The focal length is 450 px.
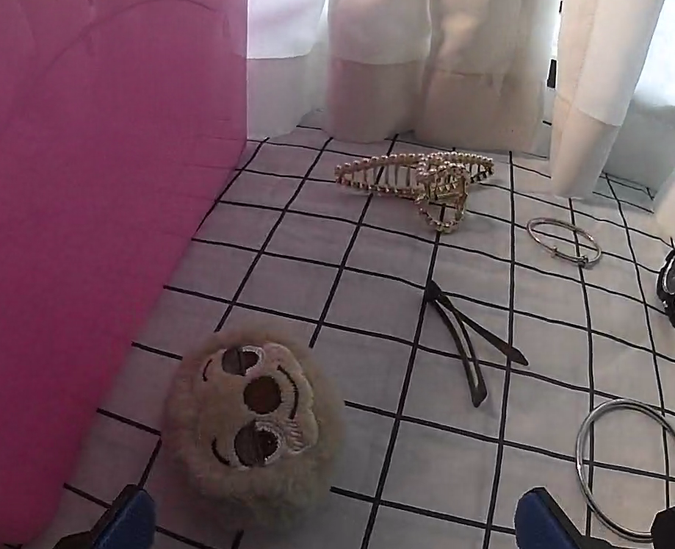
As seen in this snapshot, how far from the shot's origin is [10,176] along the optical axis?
9.9 centimetres

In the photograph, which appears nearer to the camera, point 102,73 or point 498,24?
point 102,73

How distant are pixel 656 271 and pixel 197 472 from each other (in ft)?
1.017

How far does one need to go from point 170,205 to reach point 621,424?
25.1 centimetres

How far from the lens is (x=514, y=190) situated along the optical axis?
12.21 inches

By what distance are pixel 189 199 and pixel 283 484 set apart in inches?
6.67

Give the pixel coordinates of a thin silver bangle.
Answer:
[565,242]

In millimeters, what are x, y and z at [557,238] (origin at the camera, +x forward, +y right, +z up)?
(278, 146, 29)

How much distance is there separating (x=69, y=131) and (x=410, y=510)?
0.183m

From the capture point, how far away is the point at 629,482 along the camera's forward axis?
0.161m

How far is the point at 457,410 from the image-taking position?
0.618 feet

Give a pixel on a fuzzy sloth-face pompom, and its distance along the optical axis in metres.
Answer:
[255,427], 0.138 metres

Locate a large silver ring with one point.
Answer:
(632, 468)

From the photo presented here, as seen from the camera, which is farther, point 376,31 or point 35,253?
point 376,31

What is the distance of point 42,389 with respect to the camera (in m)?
0.134

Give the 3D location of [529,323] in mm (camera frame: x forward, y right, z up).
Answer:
(225, 102, -23)

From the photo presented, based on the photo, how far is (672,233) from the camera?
0.287m

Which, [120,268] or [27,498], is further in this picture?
[120,268]

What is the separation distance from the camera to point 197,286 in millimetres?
236

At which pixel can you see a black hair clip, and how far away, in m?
(438, 297), 0.230 m

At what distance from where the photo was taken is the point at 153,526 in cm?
9.4
